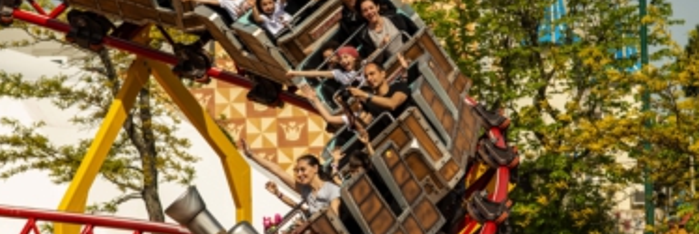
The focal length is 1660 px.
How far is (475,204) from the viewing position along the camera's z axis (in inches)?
590

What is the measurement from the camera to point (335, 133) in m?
14.4

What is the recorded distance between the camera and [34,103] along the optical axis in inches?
1056

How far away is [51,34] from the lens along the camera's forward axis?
2452cm

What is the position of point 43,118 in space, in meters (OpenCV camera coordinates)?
(-4.84, 0.03, 26.48)

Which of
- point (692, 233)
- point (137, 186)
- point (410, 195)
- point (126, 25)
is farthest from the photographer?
point (137, 186)

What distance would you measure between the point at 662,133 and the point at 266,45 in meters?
6.86

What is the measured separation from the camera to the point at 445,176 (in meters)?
13.9

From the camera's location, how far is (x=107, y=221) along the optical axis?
13656 millimetres

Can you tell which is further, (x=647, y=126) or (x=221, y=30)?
(x=647, y=126)

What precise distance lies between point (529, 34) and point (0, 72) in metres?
8.56

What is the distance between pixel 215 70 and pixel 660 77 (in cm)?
712

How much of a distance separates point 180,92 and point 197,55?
0.43 metres

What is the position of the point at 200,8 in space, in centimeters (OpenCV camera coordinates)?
(-132, -96, 1483)

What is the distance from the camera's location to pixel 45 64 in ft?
93.9

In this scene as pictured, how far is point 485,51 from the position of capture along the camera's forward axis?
2692 cm

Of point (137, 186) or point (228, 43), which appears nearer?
point (228, 43)

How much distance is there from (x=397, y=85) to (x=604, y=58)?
33.5ft

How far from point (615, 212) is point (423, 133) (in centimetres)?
1479

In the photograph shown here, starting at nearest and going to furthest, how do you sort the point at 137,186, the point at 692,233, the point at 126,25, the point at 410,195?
1. the point at 410,195
2. the point at 126,25
3. the point at 692,233
4. the point at 137,186

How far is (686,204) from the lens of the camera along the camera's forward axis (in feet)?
66.4

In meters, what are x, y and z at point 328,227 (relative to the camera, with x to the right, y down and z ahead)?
(-0.16, 0.84, 12.61)

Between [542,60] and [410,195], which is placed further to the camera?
[542,60]
